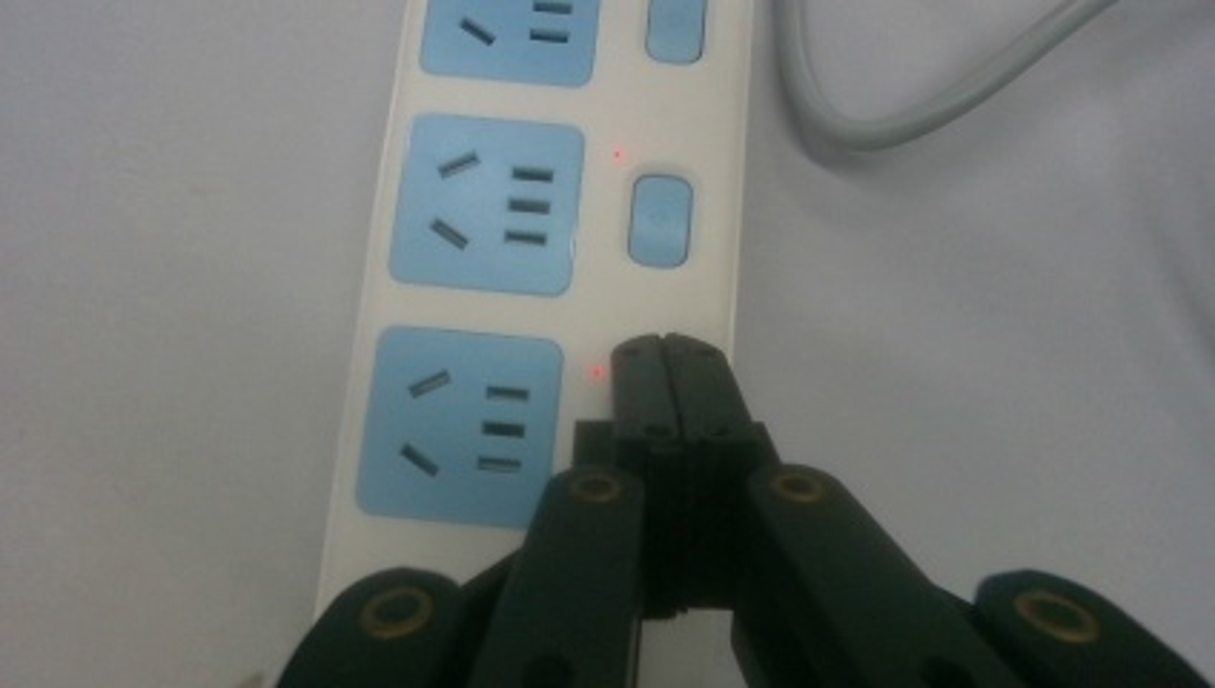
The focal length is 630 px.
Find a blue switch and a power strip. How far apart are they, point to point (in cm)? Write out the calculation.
Blue switch: pixel (660, 233), depth ≈ 11.9 cm
Power strip: pixel (560, 216), depth ≈ 11.9 cm
Gap across the image ≈ 1.9 cm
Depth gap = 11.9 − 11.9 = 0.0 cm
Straight-line distance = √(gap across the image² + depth gap²) = √(1.9² + 0.0²) = 1.9 cm
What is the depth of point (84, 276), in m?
0.145
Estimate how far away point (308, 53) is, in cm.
15.4
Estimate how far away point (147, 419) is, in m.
0.140
